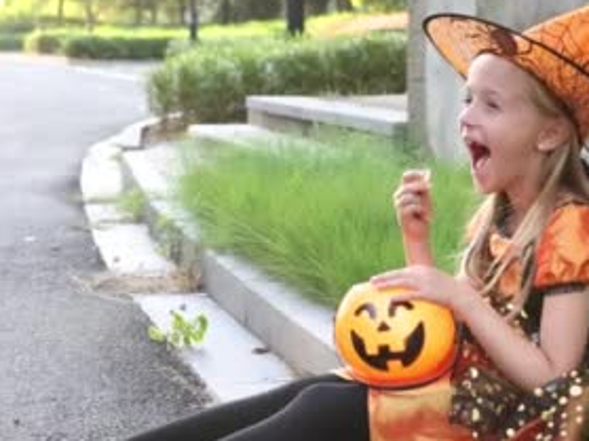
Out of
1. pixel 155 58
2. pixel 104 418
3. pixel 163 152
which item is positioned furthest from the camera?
pixel 155 58

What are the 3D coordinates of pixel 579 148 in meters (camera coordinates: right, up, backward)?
(0.61, 0.15, -3.00)

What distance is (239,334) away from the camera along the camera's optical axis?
535 centimetres

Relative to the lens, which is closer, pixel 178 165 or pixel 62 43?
pixel 178 165

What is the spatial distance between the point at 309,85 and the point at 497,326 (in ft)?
35.4

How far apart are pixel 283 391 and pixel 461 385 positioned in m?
0.50

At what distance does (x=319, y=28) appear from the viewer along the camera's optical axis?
23.1 meters

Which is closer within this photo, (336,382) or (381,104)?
(336,382)

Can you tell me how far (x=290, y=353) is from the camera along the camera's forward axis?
15.8 feet

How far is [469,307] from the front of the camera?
2.84 m

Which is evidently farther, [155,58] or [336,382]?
[155,58]

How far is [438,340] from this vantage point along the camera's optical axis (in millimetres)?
2911

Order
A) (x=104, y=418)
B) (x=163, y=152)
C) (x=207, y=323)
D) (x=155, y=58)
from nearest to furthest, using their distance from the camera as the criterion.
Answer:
(x=104, y=418)
(x=207, y=323)
(x=163, y=152)
(x=155, y=58)

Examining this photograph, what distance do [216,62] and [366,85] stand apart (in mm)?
1456

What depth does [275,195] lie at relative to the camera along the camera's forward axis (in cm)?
598

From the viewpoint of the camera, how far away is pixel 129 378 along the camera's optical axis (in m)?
4.91

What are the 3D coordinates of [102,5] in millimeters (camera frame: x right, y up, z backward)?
(-8107, 9095, -59939)

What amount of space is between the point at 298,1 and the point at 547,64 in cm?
1592

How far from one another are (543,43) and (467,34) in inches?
8.8

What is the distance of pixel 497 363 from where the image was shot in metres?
2.86

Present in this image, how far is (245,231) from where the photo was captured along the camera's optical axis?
584 centimetres

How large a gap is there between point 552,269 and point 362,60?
35.7 ft

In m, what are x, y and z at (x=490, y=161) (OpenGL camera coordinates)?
(0.42, 0.13, -2.98)
